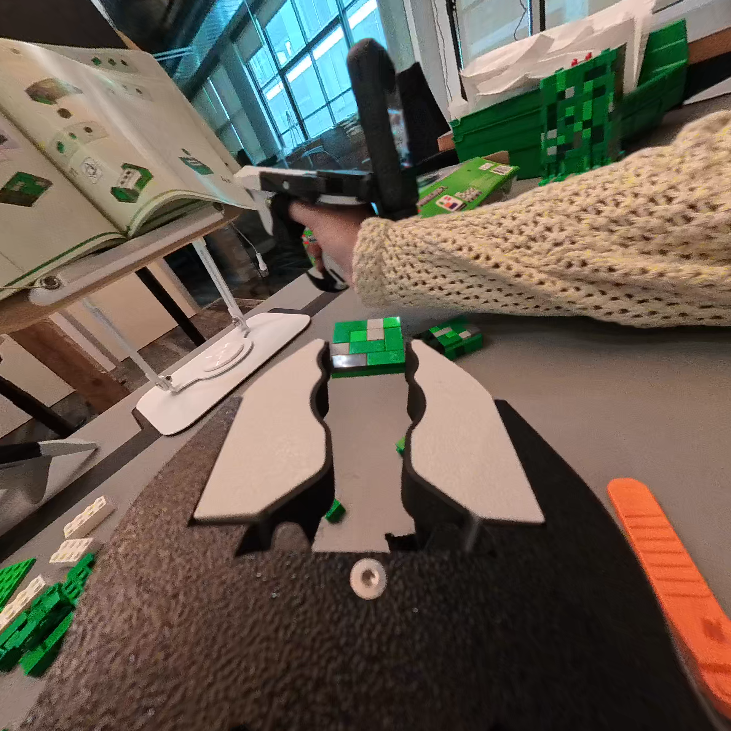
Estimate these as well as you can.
- the point at (169, 718) vs the point at (108, 271) closest: point at (169, 718)
- the point at (181, 29)-the point at (365, 344) closer to camera: point at (365, 344)
- Euclidean the point at (181, 29)–the point at (513, 358) (cm): 633.5
- distance camera to the point at (719, 556) (cm): 11.4
